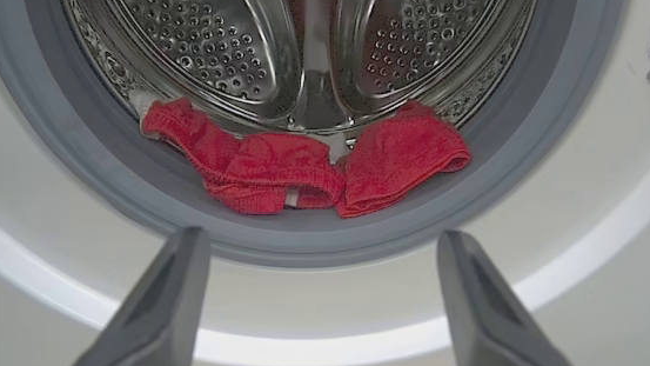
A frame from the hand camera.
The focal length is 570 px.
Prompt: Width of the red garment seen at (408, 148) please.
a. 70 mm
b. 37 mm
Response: a. 70 mm

